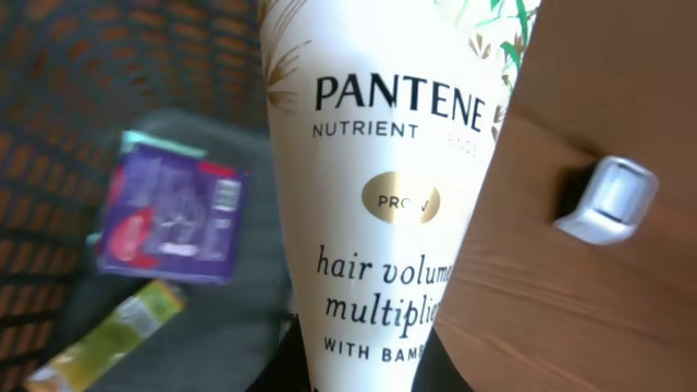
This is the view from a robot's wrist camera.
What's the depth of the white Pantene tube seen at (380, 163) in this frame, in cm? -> 5.6 centimetres
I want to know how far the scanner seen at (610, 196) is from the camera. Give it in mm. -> 544 millimetres
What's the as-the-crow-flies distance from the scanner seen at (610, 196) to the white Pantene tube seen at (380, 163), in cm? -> 63.1 centimetres
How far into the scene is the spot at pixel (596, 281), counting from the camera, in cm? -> 59.4 centimetres
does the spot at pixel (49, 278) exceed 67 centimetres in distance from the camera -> no
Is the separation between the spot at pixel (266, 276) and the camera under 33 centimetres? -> no
